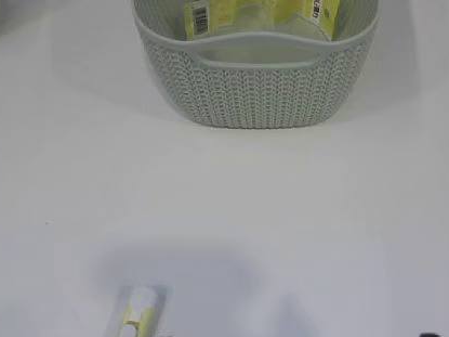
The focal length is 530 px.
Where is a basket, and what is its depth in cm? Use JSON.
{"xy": [218, 91], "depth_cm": 33.6}
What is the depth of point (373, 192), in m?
0.37
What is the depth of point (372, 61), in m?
0.42
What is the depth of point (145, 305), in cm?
31.3
